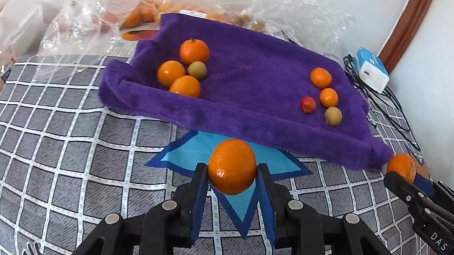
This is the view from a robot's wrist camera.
Operator: Say which is nearer to the lens: the purple towel or the orange at 232,168.
1. the purple towel
2. the orange
Robot: 2
Operator: I'd like to know the width of the orange at 232,168.
1. 7 millimeters
2. 18 millimeters
3. 12 millimeters
4. 29 millimeters
Robot: 4
